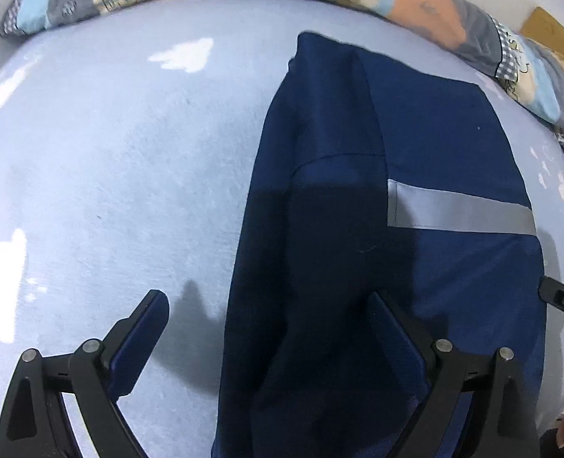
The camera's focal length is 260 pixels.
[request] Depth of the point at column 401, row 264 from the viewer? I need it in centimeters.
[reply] 12.1 centimeters
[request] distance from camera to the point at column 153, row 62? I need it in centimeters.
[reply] 20.2 centimeters
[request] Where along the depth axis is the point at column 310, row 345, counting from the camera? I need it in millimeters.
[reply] 103 millimeters
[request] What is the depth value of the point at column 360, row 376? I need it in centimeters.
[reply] 10.1 centimeters
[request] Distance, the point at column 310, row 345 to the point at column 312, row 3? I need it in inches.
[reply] 19.0 inches
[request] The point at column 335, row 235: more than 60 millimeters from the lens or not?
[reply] yes
